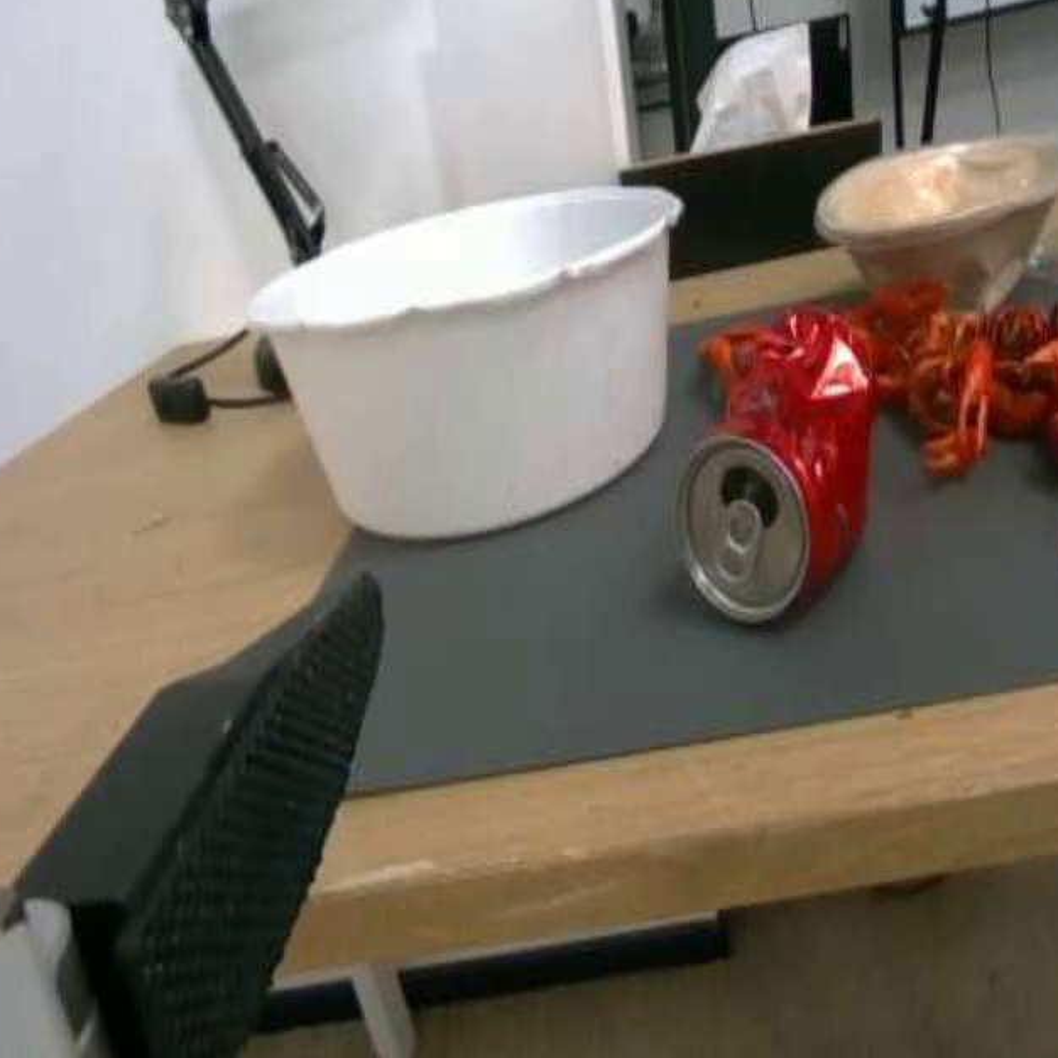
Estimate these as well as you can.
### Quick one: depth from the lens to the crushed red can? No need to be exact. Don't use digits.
twenty-nine centimetres

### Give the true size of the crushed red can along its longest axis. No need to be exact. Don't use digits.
thirteen centimetres

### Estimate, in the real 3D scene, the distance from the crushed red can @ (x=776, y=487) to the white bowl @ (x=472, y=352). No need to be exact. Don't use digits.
fourteen centimetres

